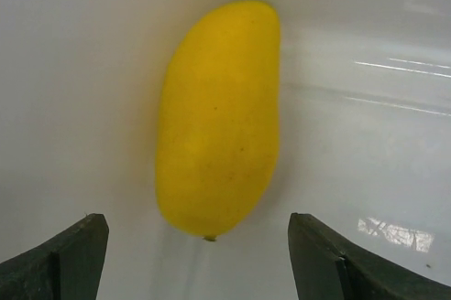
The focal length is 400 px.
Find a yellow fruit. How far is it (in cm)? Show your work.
Location: (217, 141)
Edges: (215, 236), (219, 7)
Apparent size = √((219 − 215)² + (236 − 7)²) = 229 px
Real size ≈ 11.4 cm
Distance from the camera = focal length × real size ÷ apparent size = 400 × 11.4 ÷ 229 = 19.9 cm
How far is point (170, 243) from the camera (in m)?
0.239
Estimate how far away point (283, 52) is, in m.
0.228
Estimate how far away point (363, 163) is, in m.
0.216
